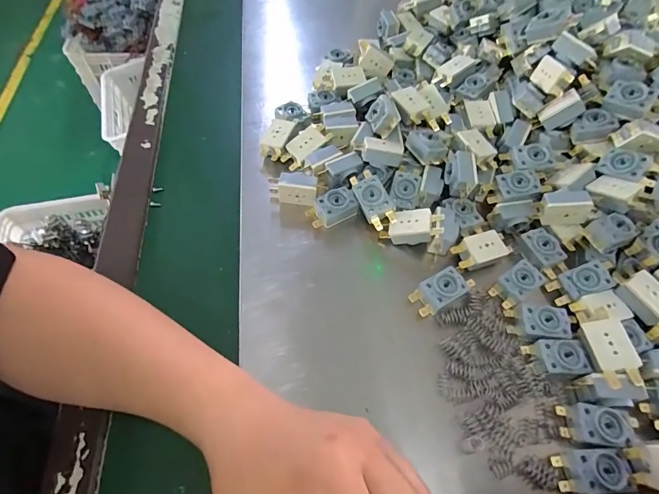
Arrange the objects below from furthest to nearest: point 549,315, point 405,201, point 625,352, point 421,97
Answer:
point 421,97 > point 405,201 > point 549,315 > point 625,352

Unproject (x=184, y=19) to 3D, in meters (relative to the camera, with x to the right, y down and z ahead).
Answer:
(-0.239, -0.375, 0.637)

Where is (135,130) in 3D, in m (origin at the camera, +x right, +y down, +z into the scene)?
(-0.233, -0.139, 0.465)

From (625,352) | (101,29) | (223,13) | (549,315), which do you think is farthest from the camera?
(101,29)

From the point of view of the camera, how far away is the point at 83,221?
3.440 feet

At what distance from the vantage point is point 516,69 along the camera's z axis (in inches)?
17.96

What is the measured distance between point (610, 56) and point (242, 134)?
392 millimetres

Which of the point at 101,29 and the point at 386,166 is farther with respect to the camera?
the point at 101,29

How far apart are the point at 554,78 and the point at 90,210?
1084 mm

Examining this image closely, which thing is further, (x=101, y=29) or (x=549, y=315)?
(x=101, y=29)

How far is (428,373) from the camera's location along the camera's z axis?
30.7 cm

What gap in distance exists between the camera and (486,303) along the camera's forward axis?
13.13 inches

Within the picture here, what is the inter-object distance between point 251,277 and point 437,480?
8.47 inches

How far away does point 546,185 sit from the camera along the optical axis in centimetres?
36.9

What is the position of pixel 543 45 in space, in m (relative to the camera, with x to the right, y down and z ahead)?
(0.235, -0.222, 0.424)

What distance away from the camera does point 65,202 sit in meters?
1.01

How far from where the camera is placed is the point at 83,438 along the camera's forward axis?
29.1 centimetres

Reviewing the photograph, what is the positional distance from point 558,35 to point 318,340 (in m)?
0.40

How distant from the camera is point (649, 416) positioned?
29.1 centimetres

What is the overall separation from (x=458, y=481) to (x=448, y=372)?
0.243ft

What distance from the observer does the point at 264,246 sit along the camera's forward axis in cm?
36.8

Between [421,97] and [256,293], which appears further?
[421,97]

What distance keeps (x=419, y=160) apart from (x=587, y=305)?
0.20 m
